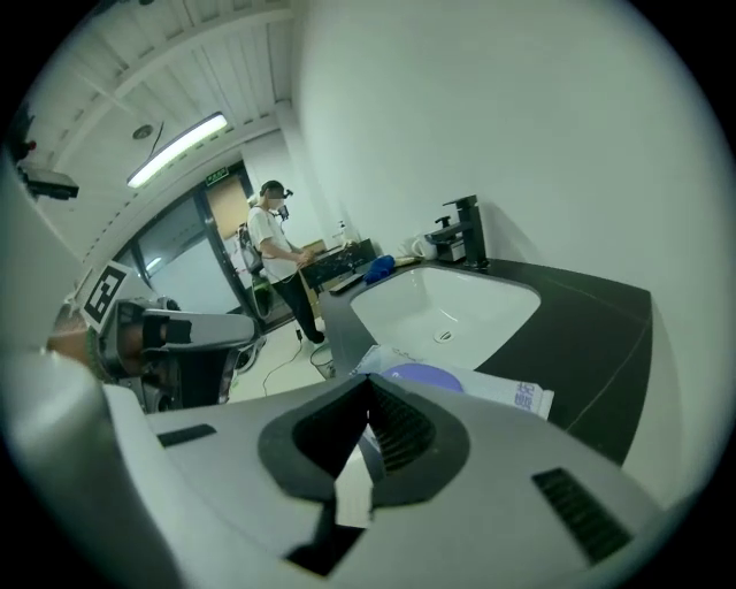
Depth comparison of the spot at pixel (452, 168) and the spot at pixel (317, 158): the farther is the spot at pixel (317, 158).
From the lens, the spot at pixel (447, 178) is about 16.6 inches away.
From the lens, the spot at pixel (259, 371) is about 65.3 inches away.
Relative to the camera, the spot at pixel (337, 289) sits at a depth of 25.1 inches.
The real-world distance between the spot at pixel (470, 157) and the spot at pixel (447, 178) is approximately 4.0 inches.
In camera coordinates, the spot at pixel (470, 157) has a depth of 12.7 inches.
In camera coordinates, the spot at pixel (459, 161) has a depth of 14.1 inches.
